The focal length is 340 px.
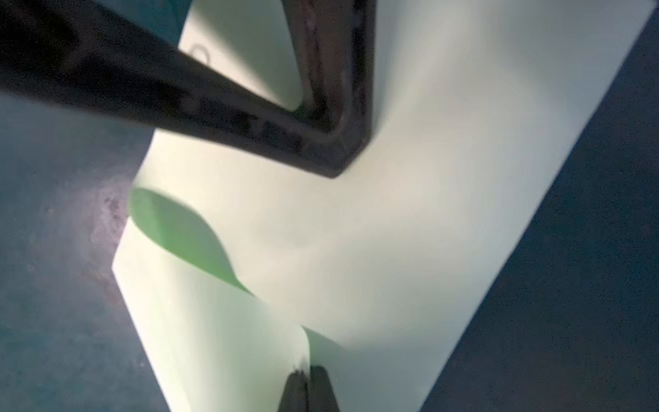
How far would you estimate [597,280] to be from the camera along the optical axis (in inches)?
3.73

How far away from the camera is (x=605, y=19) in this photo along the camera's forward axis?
3.36 inches

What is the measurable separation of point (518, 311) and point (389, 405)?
4.4 centimetres

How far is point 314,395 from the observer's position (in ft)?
0.271

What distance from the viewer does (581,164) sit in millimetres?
91

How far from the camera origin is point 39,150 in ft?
0.308

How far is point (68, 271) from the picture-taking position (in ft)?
0.324

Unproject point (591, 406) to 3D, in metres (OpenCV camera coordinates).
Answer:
(0.070, 0.051, 0.100)

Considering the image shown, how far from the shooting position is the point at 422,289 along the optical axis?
0.096 meters

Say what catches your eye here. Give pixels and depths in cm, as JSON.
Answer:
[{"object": "paper", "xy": [412, 241], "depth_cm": 9.4}]

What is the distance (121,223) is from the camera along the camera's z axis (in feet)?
0.316

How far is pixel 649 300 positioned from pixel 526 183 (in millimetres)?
43

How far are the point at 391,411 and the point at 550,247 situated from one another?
0.200 feet

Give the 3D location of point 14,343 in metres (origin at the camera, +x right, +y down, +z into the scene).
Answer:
(-0.105, 0.043, 0.103)

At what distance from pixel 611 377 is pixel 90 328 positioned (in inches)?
5.96
